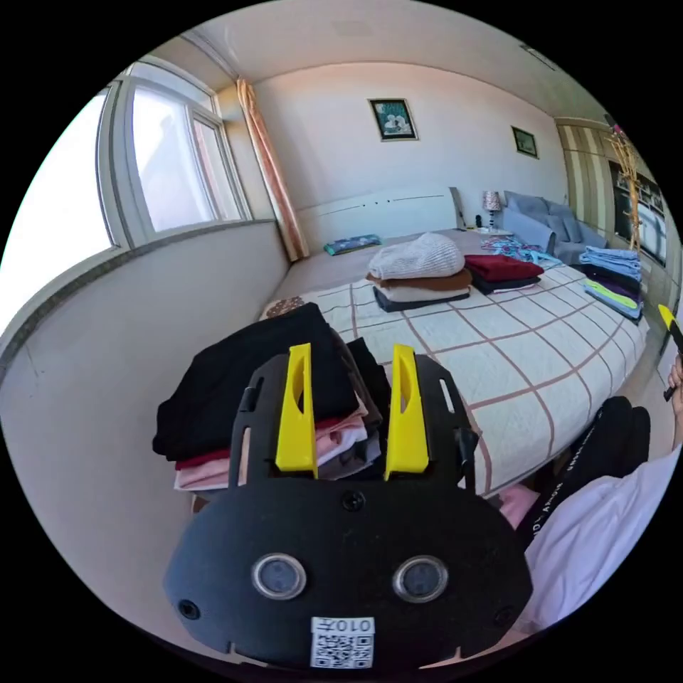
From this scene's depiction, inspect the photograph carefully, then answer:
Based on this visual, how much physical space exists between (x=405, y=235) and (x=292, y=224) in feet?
4.791

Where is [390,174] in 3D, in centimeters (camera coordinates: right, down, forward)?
(59.7, -219.6, 191.6)

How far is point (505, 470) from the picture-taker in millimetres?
291

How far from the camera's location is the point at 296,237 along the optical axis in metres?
2.039

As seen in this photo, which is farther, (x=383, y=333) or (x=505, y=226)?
(x=505, y=226)

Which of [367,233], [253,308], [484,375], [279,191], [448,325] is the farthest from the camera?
[367,233]

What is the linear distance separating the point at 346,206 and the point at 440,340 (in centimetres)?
234.1

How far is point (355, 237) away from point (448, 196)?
146.9 centimetres

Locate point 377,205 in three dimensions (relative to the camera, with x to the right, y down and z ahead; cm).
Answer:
(43.0, -182.7, 215.0)

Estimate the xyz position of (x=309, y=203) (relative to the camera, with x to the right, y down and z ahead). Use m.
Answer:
(-0.427, -1.824, 2.103)

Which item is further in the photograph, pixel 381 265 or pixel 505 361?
pixel 381 265

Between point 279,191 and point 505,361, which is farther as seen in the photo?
point 279,191

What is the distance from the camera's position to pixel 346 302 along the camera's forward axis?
1.028 m

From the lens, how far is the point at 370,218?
224.3cm

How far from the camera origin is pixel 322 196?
206.3cm

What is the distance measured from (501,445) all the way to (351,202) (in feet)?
8.987

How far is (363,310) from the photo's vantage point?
36.30 inches

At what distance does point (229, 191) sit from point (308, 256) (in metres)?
1.251

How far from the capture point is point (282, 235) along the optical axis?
201.7 centimetres

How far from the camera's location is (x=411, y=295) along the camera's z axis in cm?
79.1

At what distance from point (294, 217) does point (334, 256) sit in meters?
0.650

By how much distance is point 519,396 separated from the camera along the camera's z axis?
0.389m

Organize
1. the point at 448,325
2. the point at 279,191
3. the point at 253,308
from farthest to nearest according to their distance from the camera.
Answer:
the point at 279,191 > the point at 253,308 > the point at 448,325
